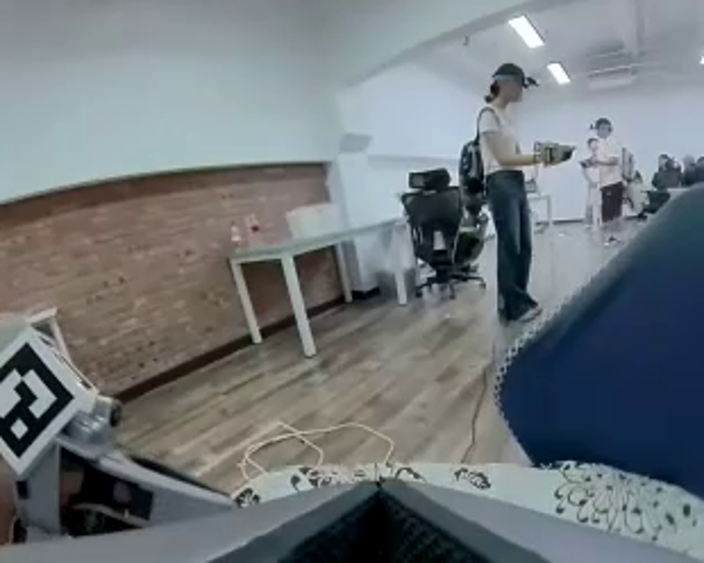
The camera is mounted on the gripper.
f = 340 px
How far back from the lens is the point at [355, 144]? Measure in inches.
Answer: 132.8
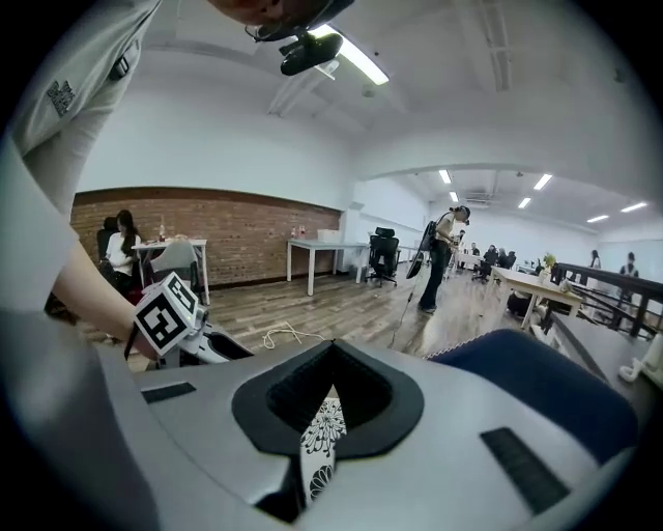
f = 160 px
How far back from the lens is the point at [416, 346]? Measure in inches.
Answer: 50.0
